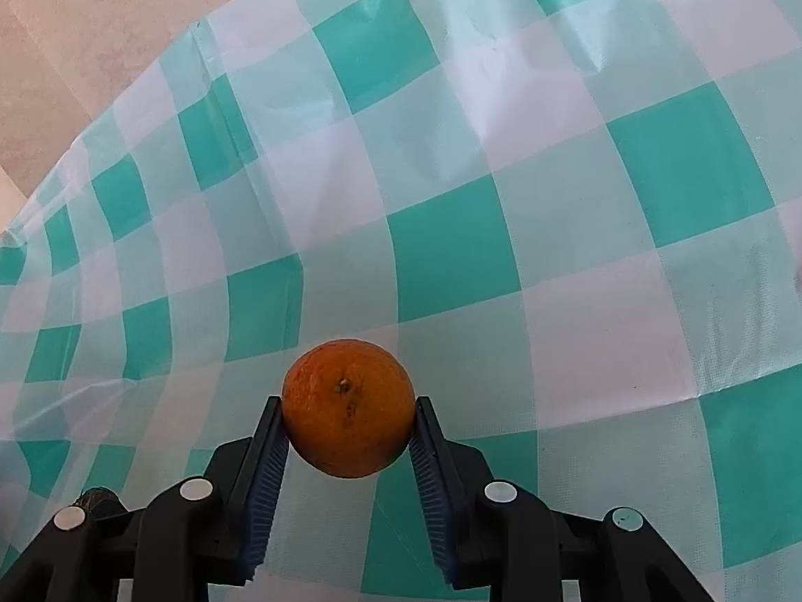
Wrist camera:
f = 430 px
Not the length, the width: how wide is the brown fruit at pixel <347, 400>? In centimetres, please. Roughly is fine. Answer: 3 cm
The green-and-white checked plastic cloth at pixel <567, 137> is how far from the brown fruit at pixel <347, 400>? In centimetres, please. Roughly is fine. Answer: 14 cm
